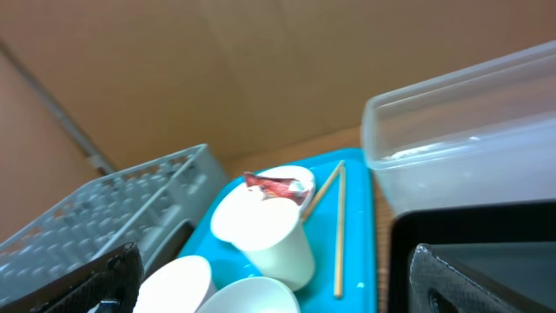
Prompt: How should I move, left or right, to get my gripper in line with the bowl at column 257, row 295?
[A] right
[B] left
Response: [B]

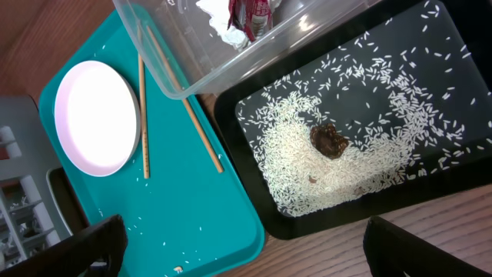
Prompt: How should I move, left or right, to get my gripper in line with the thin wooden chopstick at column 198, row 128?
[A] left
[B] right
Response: [A]

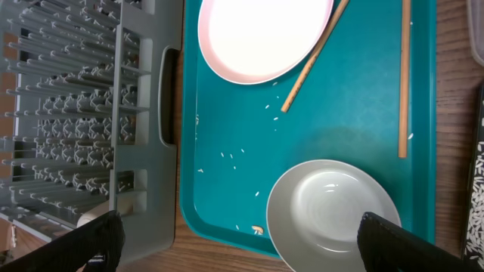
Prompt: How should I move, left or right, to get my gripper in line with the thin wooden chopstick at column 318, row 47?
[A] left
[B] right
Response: [B]

